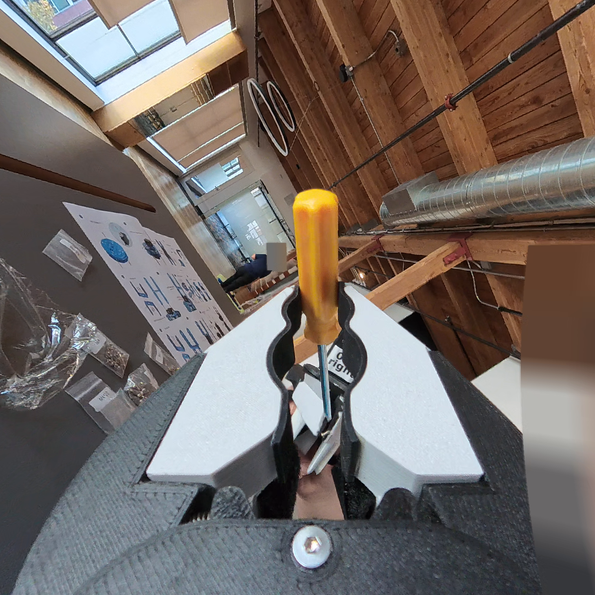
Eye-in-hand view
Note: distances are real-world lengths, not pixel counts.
Distance (pixel x=172, y=266, pixel x=153, y=77): 233.3 in
sensor-to-pixel x=153, y=77 distance: 209.9 in
Distance (pixel x=255, y=360, pixel x=572, y=192): 84.7 in
d(pixel x=181, y=437, pixel x=367, y=479): 1.6 in
pixel x=572, y=192 distance from lens: 63.4 in
camera-nearest of pixel x=181, y=437 and pixel x=255, y=360: Pixel x=181, y=437
depth at pixel x=87, y=434: 9.6 in
viewer distance to pixel x=172, y=266: 27.2 in
